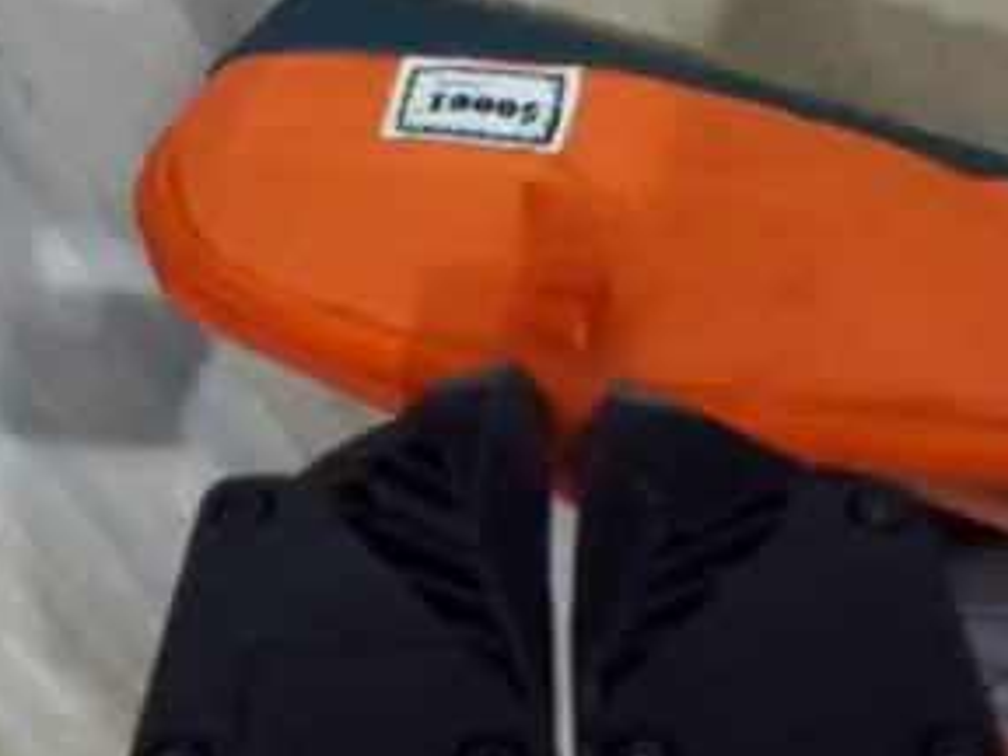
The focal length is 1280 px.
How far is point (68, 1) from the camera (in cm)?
30.1
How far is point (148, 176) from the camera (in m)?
0.249
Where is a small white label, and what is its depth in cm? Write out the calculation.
Pixel: (477, 103)
Edge pixels: (393, 95), (571, 110)
Size in the image = sqrt((571 - 393)^2 + (110 - 95)^2) = 179 px
Actual size: about 3.5 cm
Distance from the camera = focal length * actual size / size in the image = 1280 * 3.5 / 179 = 25.0 cm
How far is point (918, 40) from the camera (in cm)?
27.6
